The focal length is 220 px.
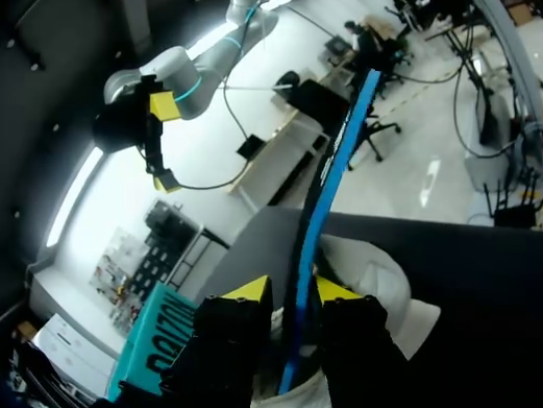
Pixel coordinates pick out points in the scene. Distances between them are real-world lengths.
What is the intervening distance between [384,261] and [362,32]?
355.7cm

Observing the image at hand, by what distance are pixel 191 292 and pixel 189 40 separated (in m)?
3.55

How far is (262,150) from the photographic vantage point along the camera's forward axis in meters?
2.50

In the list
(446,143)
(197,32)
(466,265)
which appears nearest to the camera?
(466,265)

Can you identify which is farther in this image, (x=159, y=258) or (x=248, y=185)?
(x=248, y=185)

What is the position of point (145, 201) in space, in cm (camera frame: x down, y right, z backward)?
(-0.9, -165.0, -254.1)

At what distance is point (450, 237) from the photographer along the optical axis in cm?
16.1

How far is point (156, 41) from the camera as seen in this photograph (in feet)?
7.10

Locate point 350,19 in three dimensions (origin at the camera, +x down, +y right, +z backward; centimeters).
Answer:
(-385.3, 155.1, -316.7)

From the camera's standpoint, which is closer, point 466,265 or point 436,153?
point 466,265

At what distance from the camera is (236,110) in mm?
2881

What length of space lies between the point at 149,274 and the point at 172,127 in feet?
6.26

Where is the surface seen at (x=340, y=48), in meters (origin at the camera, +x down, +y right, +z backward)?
(-2.846, 1.198, -3.157)

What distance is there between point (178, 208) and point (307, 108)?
1998 millimetres

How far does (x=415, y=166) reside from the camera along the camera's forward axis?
1.29m

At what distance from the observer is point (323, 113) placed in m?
1.68

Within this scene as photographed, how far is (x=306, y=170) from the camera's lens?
3141 mm

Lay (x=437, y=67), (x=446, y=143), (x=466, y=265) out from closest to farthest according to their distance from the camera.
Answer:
(x=466, y=265) < (x=446, y=143) < (x=437, y=67)

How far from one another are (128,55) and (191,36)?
0.95 m

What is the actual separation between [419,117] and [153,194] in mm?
3117

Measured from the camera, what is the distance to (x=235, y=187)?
2.69 meters

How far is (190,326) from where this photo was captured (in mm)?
443

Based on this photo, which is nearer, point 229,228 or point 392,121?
point 392,121
